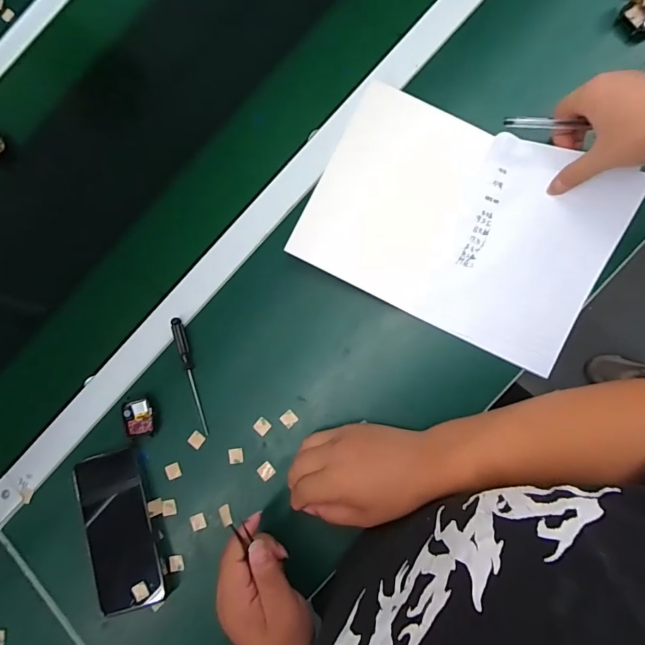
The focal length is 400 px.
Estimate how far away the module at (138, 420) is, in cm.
45.5
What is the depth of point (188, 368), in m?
0.446
